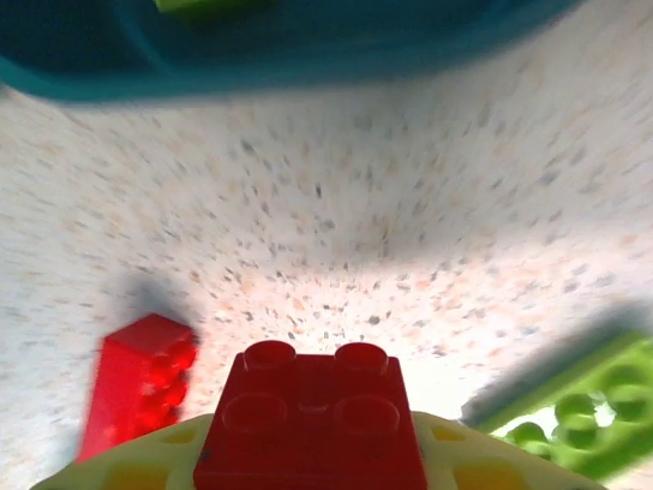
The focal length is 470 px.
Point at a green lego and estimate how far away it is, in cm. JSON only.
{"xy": [610, 411], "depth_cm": 14.0}
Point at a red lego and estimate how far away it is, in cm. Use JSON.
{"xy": [309, 465], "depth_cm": 5.9}
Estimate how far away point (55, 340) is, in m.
0.198
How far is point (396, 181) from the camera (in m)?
0.153
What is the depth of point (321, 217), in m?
0.161
